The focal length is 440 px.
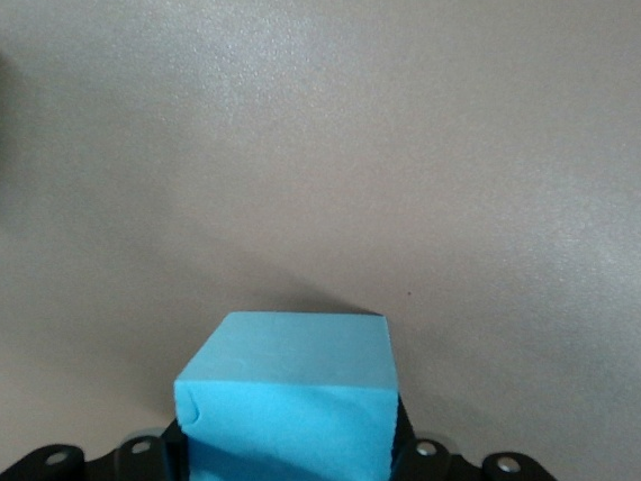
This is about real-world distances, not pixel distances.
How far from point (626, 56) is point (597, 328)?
9.8cm

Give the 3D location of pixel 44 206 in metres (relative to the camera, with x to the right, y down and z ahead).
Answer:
(-0.112, -0.014, 0.178)

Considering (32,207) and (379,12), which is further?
(32,207)

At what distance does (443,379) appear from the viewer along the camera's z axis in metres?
0.172

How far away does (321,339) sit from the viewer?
0.144m

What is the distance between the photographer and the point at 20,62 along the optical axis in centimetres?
17.1

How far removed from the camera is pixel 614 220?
0.514 ft

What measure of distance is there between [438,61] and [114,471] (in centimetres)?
16.1

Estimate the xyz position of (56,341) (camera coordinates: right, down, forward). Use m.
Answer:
(-0.114, 0.044, 0.187)

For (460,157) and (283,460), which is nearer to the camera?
(283,460)

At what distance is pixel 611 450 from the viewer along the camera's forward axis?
0.170 metres

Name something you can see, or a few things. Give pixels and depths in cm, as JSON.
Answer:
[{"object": "light blue block", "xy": [289, 414], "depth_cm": 11.5}]

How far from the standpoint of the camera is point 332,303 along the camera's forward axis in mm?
172

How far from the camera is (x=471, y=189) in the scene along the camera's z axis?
160 millimetres

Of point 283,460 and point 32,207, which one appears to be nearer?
point 283,460

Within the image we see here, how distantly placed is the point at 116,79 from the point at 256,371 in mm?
124

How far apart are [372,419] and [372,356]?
0.87 inches

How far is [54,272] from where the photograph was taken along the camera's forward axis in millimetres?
182
